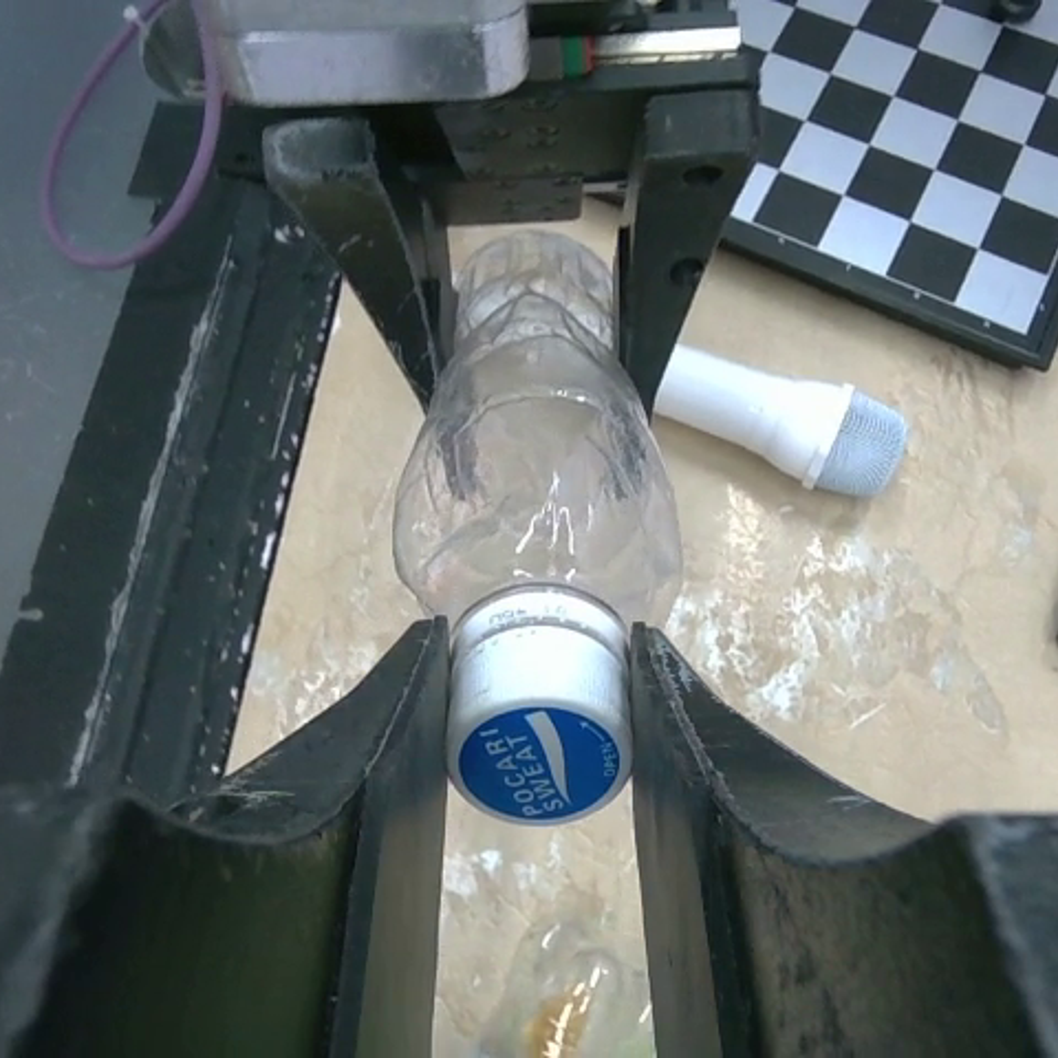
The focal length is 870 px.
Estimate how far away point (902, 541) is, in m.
0.40
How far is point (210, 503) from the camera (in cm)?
41.5
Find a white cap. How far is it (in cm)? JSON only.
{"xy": [541, 715], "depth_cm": 12.1}
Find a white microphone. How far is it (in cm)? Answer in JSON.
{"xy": [834, 439], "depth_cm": 36.9}
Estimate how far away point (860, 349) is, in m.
0.43
